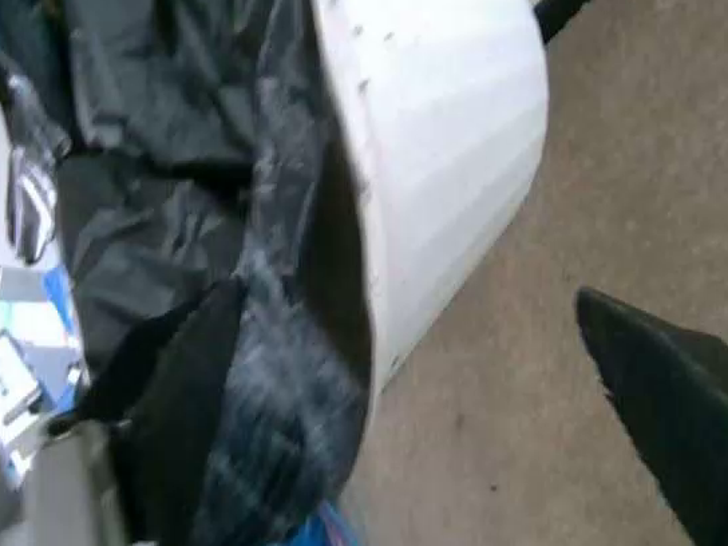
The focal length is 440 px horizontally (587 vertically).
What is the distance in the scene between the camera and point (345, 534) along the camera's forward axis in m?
0.72

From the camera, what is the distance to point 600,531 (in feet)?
1.56

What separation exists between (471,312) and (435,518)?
235mm

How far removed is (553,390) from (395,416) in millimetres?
266

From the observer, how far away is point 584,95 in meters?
0.55

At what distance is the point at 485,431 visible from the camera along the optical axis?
59.2 cm

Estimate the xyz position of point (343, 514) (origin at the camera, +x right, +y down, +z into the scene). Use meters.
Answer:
(-0.038, 0.325, 0.759)

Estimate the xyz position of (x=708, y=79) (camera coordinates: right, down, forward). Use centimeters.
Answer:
(35.9, -15.1, 45.8)

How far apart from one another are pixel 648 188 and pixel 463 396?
0.30 meters

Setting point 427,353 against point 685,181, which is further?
point 427,353

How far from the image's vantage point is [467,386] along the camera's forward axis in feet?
2.04

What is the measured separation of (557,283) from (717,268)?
15.8 centimetres

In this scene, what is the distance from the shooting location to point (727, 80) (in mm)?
446

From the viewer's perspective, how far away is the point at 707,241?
442mm

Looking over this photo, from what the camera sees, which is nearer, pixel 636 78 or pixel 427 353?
pixel 636 78

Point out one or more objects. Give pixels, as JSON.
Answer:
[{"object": "bag", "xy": [197, 236]}]

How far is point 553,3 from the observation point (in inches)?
21.75
